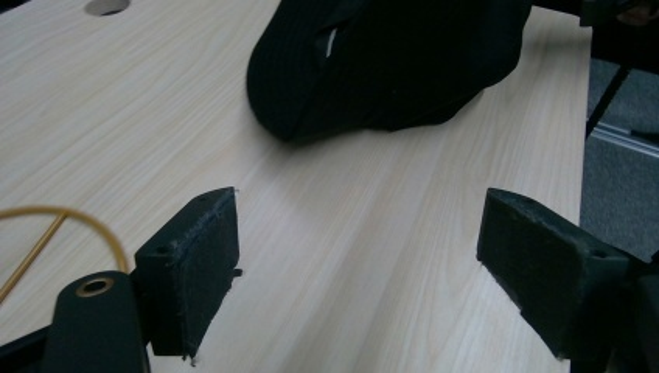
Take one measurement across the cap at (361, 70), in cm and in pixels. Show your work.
Actual size ≈ 22.5 cm
Endpoints: (247, 70), (512, 70)
Size in the image = 512 - 247 = 265 px
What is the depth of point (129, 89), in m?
0.303
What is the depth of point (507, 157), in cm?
27.1
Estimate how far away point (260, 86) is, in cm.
30.1
